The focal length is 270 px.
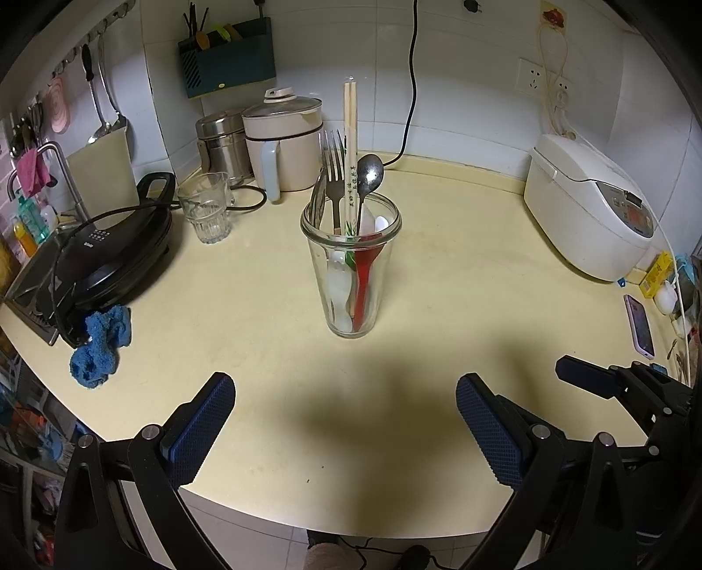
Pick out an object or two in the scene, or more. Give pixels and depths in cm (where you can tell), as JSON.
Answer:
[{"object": "blue cloth", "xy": [99, 346]}, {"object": "metal spoon", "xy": [370, 175], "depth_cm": 23.6}, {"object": "metal fork", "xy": [333, 166]}, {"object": "phone", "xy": [639, 325]}, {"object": "white rice cooker", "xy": [588, 205]}, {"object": "black griddle", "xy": [114, 254], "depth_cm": 29.6}]

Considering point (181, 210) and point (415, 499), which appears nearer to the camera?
point (415, 499)

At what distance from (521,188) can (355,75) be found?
50.1 cm

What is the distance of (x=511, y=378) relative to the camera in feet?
0.877

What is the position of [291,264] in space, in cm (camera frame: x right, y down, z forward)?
(-7.8, -4.8, 39.7)

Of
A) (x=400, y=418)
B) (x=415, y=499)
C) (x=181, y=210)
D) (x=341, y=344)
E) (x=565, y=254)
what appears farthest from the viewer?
(x=181, y=210)

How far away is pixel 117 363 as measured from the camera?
0.277m

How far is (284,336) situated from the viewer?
314 mm

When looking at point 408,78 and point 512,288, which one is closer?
point 512,288

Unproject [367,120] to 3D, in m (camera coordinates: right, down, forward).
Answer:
(0.058, -0.410, 0.532)

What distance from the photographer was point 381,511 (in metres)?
0.187

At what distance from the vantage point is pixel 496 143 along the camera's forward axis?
1.651ft

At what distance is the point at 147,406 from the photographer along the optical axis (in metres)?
0.244

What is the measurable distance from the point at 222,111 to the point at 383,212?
1.873ft

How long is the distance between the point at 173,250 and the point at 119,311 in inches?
6.57

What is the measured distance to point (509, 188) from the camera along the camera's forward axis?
57.3 cm

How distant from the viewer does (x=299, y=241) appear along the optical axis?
1.415 feet

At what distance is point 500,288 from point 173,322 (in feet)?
1.584
